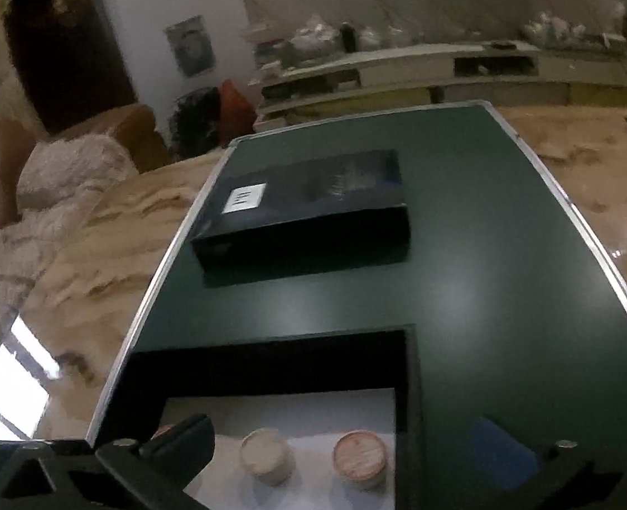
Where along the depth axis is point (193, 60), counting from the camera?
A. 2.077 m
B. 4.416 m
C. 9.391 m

A

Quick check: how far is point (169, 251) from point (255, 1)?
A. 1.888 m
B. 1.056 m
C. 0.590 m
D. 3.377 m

A

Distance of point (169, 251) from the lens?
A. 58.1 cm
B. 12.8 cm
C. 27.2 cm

A

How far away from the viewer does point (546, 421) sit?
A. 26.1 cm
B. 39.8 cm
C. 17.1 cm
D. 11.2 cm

A

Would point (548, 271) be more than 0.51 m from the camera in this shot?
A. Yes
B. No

B

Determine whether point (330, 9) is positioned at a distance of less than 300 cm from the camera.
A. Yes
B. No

A

